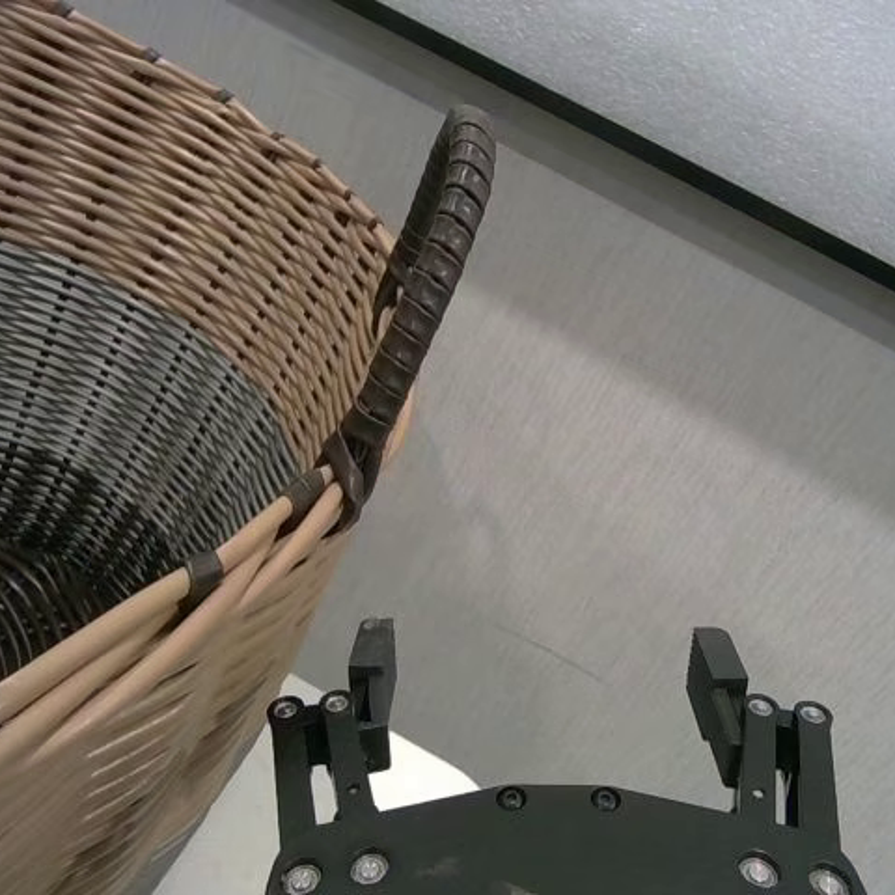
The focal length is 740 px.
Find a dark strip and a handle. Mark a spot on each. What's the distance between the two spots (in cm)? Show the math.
Dark strip: at (459, 55), depth ≈ 43.0 cm
Handle: at (429, 252), depth ≈ 20.2 cm
Offset in the image plane ≈ 17.9 cm
Depth offset = 43.0 - 20.2 = 22.8 cm
Distance = √(offset in the image plane² + depth offset²) = √(17.9² + 22.8²) = 29.0 cm
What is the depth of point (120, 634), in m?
0.154
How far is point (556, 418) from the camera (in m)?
0.523
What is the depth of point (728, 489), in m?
0.511
